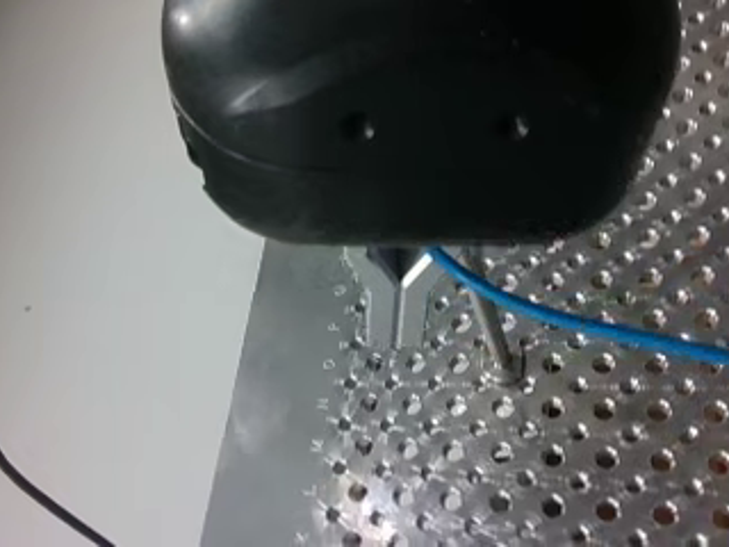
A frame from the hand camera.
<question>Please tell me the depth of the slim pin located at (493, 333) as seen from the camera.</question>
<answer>26.5 centimetres.</answer>
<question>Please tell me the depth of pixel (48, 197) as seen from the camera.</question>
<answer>148.3 centimetres.</answer>
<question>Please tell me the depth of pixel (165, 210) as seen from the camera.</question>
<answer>136.3 centimetres.</answer>
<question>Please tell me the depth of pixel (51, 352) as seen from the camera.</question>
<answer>127.1 centimetres.</answer>
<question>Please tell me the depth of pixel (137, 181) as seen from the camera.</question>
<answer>143.0 centimetres.</answer>
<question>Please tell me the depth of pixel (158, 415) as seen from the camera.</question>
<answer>114.1 centimetres.</answer>
